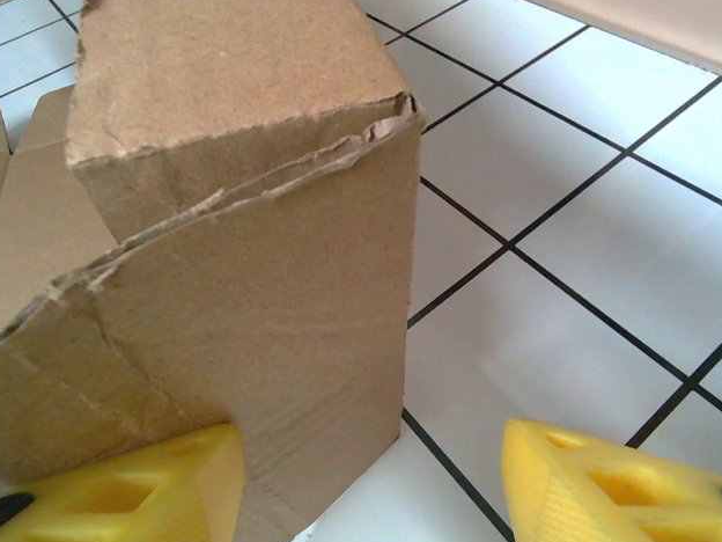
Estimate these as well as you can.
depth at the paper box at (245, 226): 6 centimeters
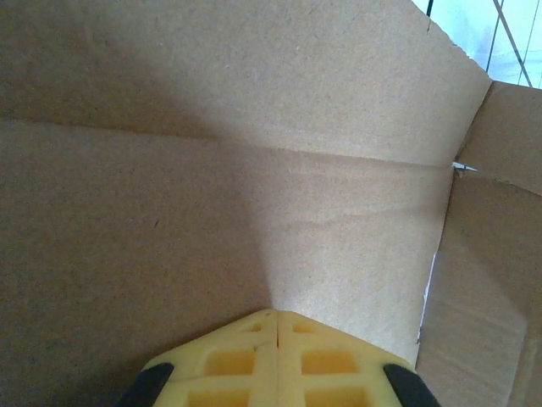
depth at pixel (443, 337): 21 centimeters
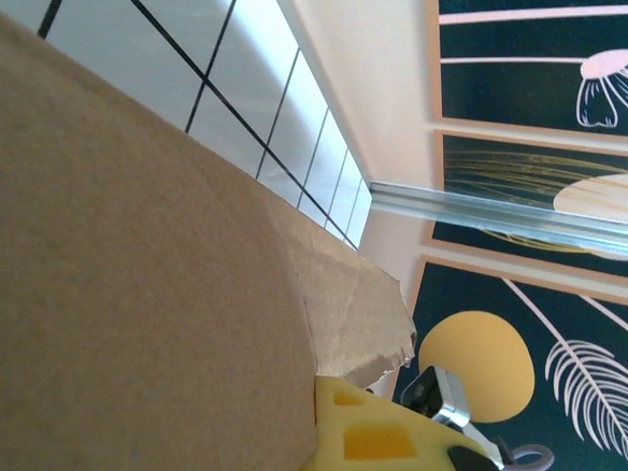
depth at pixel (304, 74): 40 centimeters
